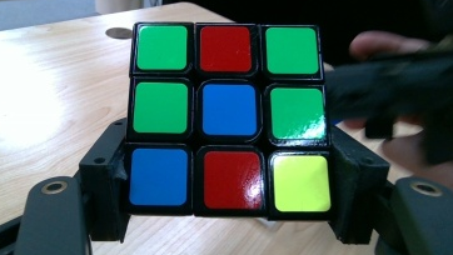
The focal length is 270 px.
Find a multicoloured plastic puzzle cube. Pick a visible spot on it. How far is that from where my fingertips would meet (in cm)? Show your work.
Where the fingertips would meet: pixel (215, 136), depth ≈ 11.2 cm
Multicoloured plastic puzzle cube: pixel (227, 138), depth ≈ 8.0 cm
Forward = object depth − fingertip depth = 8.0 − 11.2 = -3.2 cm
Right of the fingertips ≈ 0.1 cm
Down from the fingertips ≈ 0.0 cm
Distance = √(forward² + right² + down²) = √((-3.2)² + 0.1² + 0.0²) = 3.2 cm
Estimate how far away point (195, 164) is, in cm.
7.8
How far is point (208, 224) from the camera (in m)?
0.214
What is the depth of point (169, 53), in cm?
8.7
